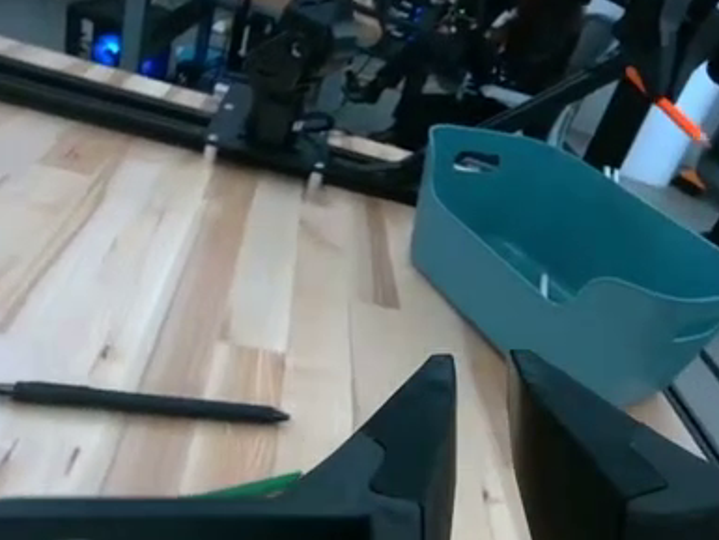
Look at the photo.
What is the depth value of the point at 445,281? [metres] 0.512m.
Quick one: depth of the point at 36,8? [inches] 144.5in.
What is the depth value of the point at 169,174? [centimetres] 58.2cm.
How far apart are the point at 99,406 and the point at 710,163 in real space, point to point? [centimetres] 554.0cm.
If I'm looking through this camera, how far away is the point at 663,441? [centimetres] 6.7cm.
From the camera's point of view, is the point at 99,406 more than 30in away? No.
